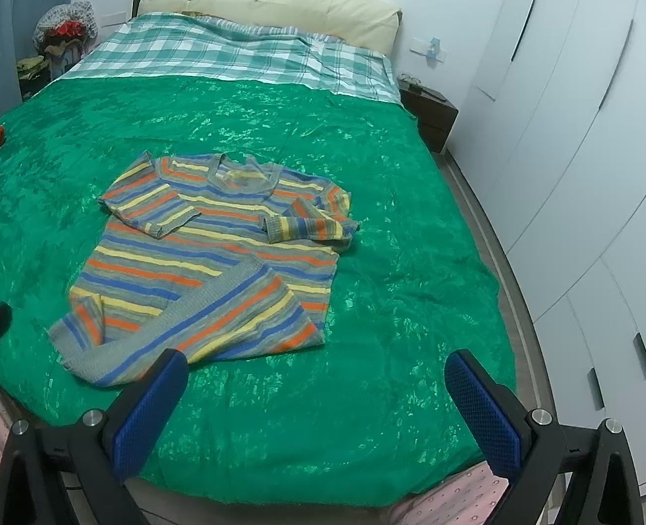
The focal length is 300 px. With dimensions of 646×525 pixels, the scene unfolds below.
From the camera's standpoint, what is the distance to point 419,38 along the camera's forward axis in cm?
148.0

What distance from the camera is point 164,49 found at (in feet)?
3.67

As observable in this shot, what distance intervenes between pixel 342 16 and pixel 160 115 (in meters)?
1.27

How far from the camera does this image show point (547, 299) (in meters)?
0.96

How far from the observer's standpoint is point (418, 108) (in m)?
1.54

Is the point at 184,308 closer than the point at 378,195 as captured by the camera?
Yes

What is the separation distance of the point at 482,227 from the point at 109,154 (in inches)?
65.56

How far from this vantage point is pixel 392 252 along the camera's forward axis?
19.18 inches

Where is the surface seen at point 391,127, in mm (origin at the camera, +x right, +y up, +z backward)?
(229, 446, -915)

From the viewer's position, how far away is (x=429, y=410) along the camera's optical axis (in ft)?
1.04

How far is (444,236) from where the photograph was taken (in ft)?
1.75

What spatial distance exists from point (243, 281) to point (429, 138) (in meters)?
1.69

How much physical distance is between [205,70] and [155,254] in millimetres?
1114

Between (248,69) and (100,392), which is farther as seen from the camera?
(248,69)

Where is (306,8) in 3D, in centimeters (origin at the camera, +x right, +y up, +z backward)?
(-8.2, 142.0, -124.7)

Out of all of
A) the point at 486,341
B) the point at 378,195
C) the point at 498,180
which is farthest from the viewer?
the point at 498,180

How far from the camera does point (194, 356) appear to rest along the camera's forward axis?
29.9 cm

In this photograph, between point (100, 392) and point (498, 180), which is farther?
point (498, 180)

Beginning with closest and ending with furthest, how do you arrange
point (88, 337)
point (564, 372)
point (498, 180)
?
point (88, 337)
point (564, 372)
point (498, 180)

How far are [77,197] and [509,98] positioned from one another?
1.90m

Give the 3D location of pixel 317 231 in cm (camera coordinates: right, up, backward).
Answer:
(-0.8, 4.8, -46.8)

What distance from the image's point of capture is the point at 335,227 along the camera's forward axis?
1.515ft

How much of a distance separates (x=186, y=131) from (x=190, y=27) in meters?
1.15
